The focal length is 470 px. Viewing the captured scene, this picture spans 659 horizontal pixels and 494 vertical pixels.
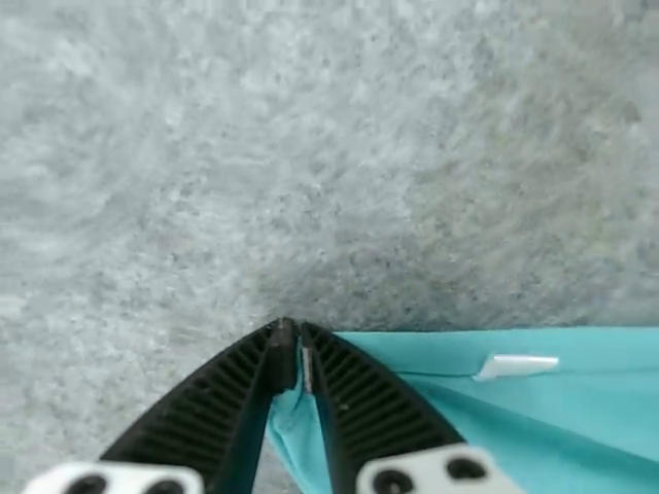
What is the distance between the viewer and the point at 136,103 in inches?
4.17

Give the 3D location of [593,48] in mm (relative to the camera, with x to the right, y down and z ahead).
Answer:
(59, -42, 102)

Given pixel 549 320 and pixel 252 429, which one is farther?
pixel 549 320

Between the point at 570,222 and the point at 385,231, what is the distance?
1.74 inches

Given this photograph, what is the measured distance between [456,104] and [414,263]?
3.8cm

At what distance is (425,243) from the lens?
114 millimetres

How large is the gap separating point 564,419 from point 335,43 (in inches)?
4.23

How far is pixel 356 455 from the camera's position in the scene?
0.265ft

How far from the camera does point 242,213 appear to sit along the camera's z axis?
0.11 meters

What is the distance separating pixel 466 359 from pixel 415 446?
0.04 meters

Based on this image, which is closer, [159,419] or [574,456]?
[159,419]

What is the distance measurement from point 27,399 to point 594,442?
15.0cm

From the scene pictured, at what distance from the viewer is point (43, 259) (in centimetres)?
11.6

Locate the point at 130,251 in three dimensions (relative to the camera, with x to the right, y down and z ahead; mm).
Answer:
(-46, 3, 116)

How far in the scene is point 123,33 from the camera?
4.00 inches

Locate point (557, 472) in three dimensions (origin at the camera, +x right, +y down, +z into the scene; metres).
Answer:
(0.062, 0.061, 0.123)

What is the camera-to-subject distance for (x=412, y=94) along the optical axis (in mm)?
105

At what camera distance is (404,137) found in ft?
0.35

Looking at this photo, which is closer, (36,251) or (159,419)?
(159,419)

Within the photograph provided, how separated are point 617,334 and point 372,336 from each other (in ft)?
0.20

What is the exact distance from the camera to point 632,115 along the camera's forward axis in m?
0.11
